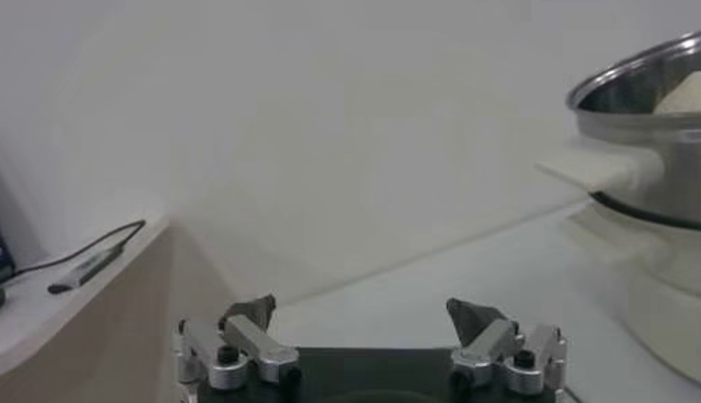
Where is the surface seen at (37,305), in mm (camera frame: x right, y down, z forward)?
(-316, 105, 447)

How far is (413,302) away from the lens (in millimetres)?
585

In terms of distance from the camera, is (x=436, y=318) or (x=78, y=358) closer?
(x=436, y=318)

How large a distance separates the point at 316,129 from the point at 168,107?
0.208m

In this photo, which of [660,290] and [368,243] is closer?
[660,290]

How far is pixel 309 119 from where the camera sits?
24.84 inches

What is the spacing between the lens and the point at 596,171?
0.968ft

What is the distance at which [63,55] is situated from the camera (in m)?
0.598

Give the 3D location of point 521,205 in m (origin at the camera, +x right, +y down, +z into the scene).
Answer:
(0.254, 0.006, 0.672)

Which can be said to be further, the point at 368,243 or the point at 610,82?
the point at 368,243

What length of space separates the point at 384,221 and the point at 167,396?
0.487 metres

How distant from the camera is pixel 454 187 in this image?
66.3 centimetres

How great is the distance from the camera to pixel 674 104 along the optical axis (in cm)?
39.0

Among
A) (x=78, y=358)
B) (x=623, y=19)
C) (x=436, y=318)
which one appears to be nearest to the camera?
(x=436, y=318)

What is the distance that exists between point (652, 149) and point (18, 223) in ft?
2.597

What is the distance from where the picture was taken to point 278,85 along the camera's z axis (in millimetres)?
617

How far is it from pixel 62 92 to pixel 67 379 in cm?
47.9

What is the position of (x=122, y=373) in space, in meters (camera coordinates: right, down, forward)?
(-0.385, 0.290, 0.752)

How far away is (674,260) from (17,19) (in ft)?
2.535

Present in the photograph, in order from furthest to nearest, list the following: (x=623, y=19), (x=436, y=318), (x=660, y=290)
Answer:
1. (x=623, y=19)
2. (x=436, y=318)
3. (x=660, y=290)

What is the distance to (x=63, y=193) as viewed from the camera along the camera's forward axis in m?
0.654

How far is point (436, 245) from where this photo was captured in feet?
2.258

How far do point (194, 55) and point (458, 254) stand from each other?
462 millimetres
